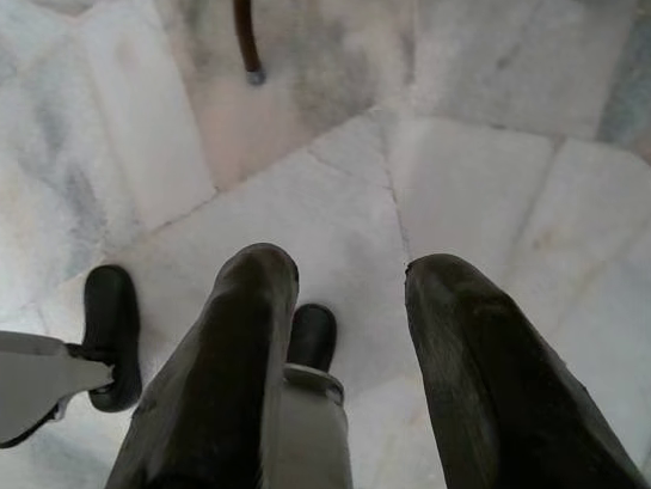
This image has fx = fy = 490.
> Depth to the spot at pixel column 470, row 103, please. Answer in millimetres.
The depth is 622 mm.
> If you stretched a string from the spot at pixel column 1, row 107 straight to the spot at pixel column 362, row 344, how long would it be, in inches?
roughly 23.5 in
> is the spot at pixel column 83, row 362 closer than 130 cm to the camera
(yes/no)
yes
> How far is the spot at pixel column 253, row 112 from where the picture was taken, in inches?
25.1 in.
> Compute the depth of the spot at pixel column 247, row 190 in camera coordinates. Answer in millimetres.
Depth: 641 mm.
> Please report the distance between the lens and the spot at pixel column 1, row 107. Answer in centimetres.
It's about 67.0 cm away.
